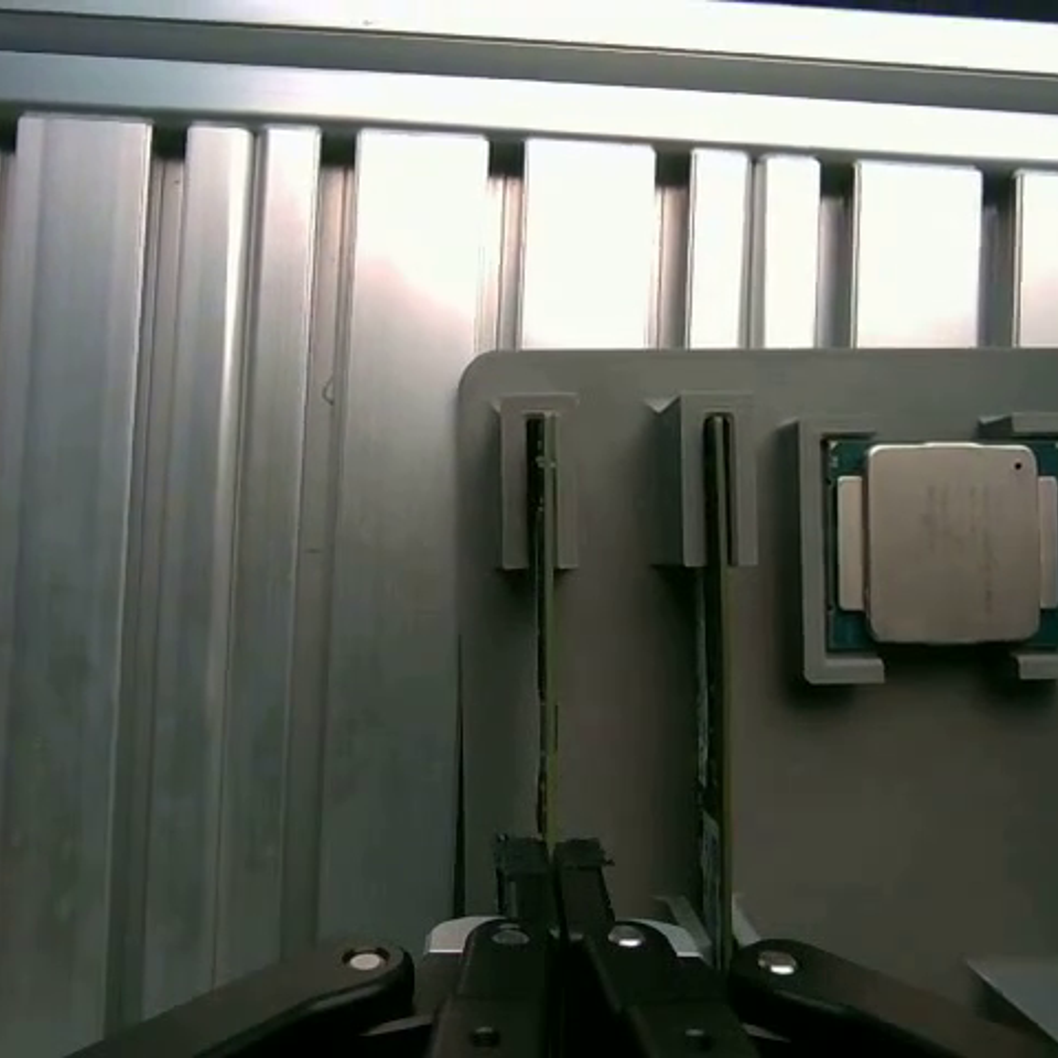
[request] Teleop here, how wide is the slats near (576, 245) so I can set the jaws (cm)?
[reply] 3.1
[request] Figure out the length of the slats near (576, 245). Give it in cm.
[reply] 4.9
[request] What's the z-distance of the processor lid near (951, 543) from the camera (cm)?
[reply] 18.1
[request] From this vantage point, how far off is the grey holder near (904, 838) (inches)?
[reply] 7.6
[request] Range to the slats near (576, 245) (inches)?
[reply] 8.1
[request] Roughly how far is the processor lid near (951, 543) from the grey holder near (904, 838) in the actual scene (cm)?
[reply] 6.8
